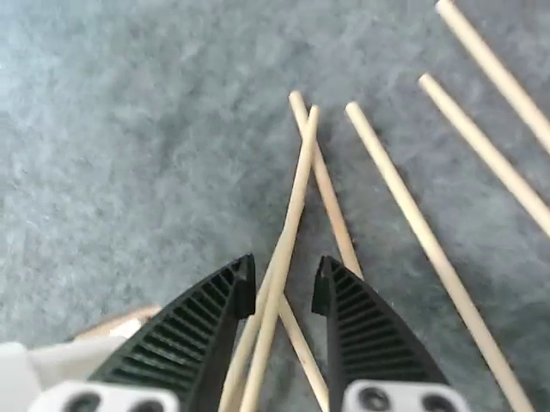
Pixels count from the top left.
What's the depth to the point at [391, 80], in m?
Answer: Roughly 0.167 meters.
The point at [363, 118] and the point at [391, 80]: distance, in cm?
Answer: I get 2.0 centimeters.
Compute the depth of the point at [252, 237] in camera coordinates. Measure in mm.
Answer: The depth is 186 millimeters.
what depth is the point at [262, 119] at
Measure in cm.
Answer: Roughly 19.3 centimeters.
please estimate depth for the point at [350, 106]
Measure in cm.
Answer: The point at [350, 106] sits about 17.1 centimeters away.
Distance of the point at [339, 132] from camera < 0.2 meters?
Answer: Yes
